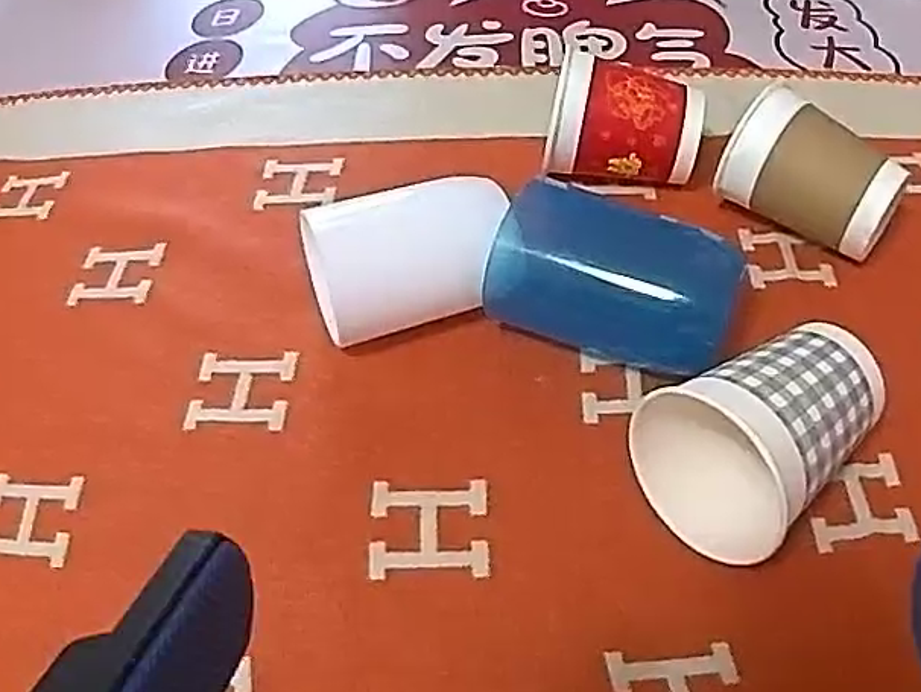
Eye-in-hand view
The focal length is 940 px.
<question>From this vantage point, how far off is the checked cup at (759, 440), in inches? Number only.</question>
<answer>12.1</answer>
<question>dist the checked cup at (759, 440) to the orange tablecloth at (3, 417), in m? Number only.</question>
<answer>0.333</answer>
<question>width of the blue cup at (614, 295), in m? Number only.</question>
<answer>0.066</answer>
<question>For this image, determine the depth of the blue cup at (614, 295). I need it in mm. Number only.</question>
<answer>390</answer>
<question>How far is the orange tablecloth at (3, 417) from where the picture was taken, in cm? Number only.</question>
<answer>36.9</answer>
